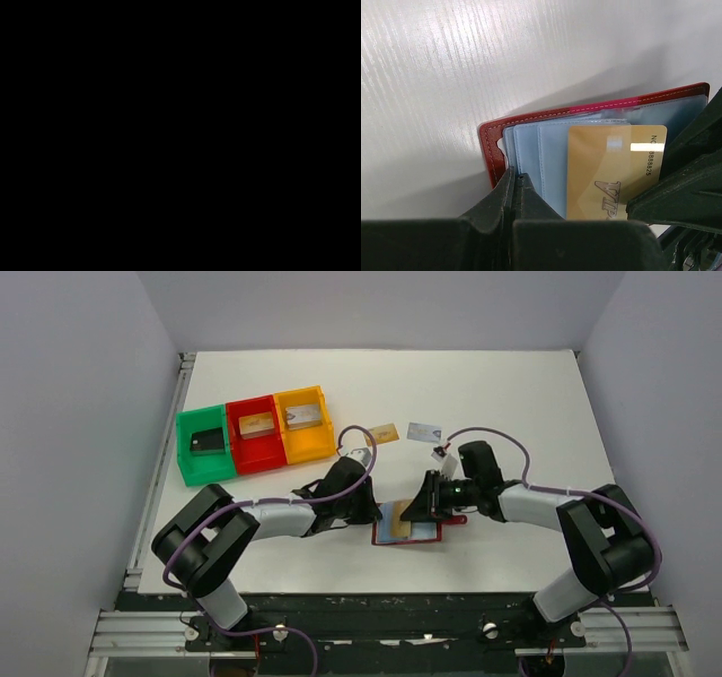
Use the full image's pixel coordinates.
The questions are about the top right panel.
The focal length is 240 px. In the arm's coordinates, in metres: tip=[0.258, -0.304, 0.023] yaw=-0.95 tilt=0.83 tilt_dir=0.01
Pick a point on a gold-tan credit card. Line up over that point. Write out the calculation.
Gold-tan credit card: pixel (610, 173)
Where the gripper would land: (512, 174)
Gap right in the picture ≈ 0.041 m
Gap up in the picture ≈ 0.006 m
Picture right, in the arm's axes = (cos(yaw), sin(yaw)) = (cos(-0.95), sin(-0.95)) = (0.582, -0.813)
Picture up, in the arm's axes = (-sin(yaw), cos(yaw)) = (0.813, 0.582)
Move = gap right × picture right + gap up × picture up = 0.041 × (0.582, -0.813) + 0.006 × (0.813, 0.582) = (0.029, -0.030) m
Target = tip + move = (0.258, -0.304) + (0.029, -0.030) = (0.287, -0.334) m
Distance to move = √(0.029² + (-0.030)²) = 0.042 m
Lined up before moving (within 0.02 m)? 0.042 ≥ 0.02, so no
